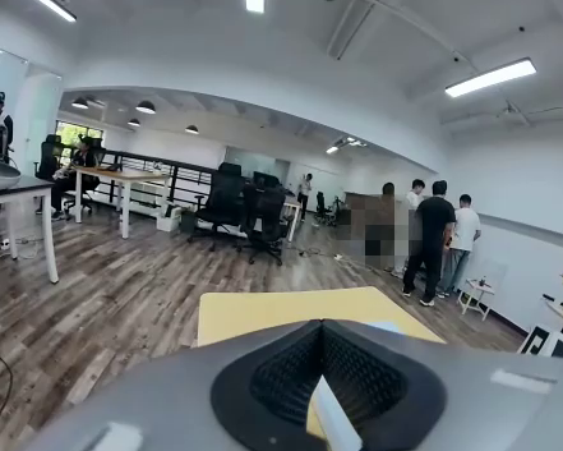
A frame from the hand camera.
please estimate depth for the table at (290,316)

46 centimeters.

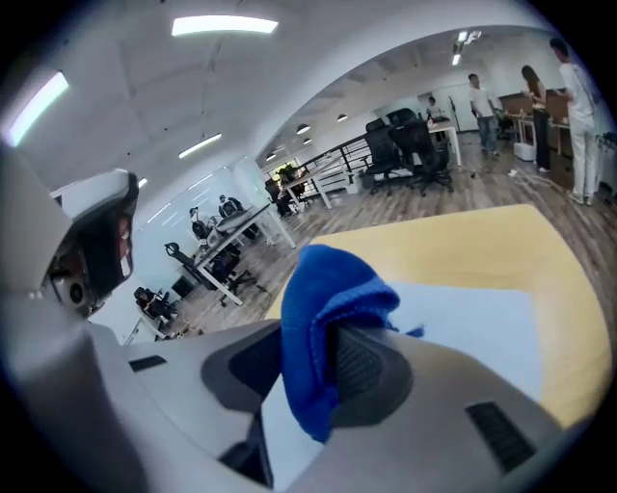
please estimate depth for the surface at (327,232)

214 centimeters.

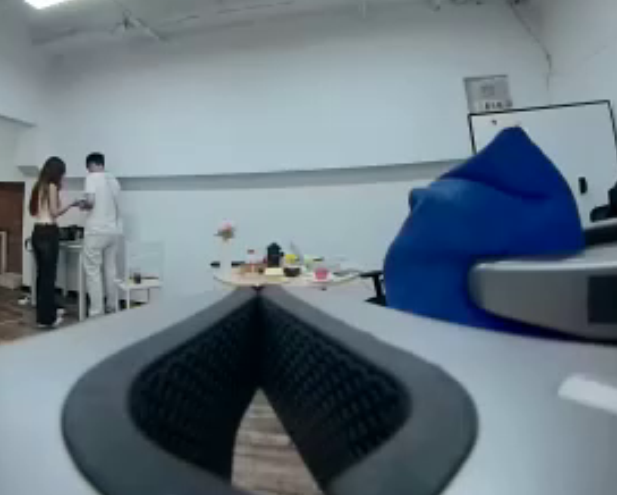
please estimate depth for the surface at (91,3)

259 centimeters.

